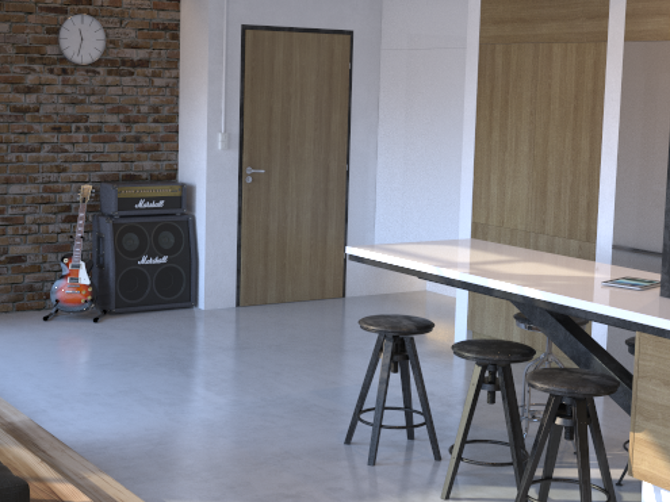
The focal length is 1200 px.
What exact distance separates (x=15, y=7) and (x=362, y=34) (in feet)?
8.83

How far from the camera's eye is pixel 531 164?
24.3 ft

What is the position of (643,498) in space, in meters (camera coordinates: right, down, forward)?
(1.17, 0.94, 4.60)

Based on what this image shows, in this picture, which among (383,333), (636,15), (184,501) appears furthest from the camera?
(636,15)

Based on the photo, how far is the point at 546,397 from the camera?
677cm

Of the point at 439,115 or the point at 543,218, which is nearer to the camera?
the point at 543,218

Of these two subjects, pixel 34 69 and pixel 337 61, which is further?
pixel 337 61

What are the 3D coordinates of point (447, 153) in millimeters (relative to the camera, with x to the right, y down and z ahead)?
(836, -727, 8940)

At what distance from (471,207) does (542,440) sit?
346cm

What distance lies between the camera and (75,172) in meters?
8.76

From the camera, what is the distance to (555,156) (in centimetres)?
724

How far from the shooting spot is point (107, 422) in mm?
5997

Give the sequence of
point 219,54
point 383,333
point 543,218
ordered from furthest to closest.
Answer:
point 219,54 > point 543,218 > point 383,333

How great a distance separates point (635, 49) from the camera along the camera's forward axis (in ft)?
21.9

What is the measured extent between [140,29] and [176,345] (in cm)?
257

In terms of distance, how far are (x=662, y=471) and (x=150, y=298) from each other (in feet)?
16.8

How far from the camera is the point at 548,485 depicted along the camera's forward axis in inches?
191

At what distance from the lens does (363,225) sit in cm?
970

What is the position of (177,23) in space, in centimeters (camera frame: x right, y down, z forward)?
(-119, -173, 906)

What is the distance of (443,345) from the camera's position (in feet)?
26.3

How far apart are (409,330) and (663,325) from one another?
4.51 feet

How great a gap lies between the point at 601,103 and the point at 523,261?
1.67 meters

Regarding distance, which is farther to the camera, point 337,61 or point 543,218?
point 337,61
